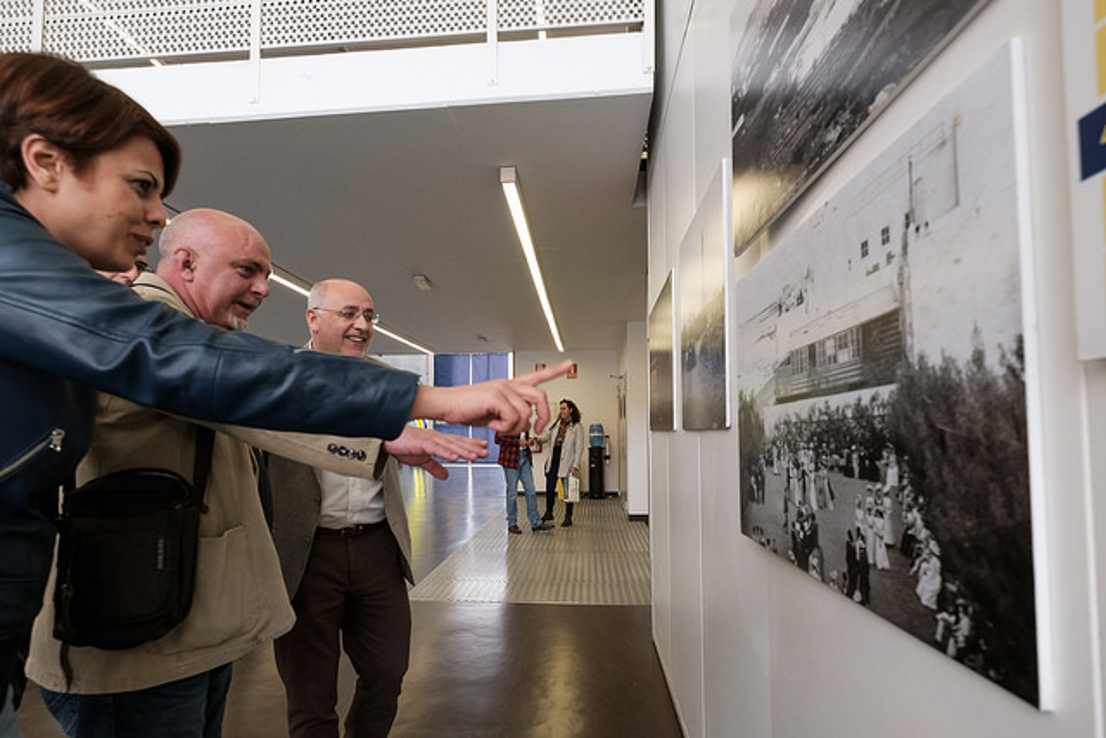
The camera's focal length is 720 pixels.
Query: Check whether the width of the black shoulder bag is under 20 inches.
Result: yes
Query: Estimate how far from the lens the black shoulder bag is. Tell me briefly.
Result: Looks like 39.1 inches.
